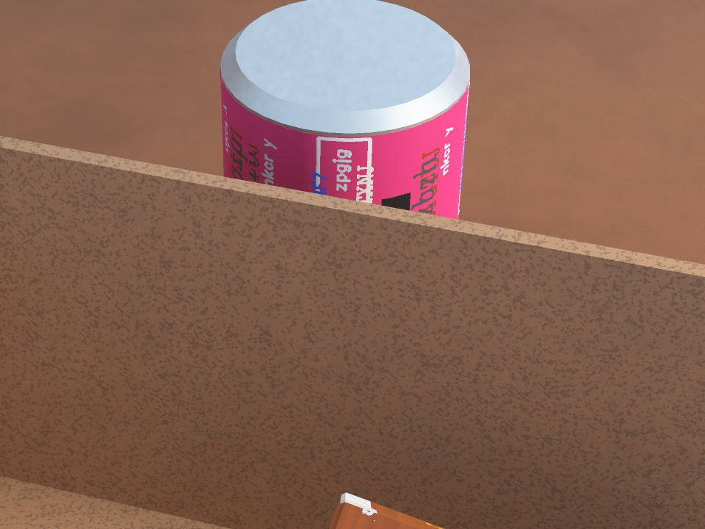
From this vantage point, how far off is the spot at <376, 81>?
around 40.2 centimeters
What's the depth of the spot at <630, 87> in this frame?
around 63.3 centimeters
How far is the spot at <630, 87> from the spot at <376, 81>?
around 25.6 centimeters
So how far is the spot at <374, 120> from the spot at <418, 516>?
around 10.6 centimeters
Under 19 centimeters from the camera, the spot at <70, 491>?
nope
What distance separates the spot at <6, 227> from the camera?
around 39.3 centimeters
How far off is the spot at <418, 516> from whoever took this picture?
around 41.6 centimeters
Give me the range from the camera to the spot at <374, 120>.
around 39.1 centimeters
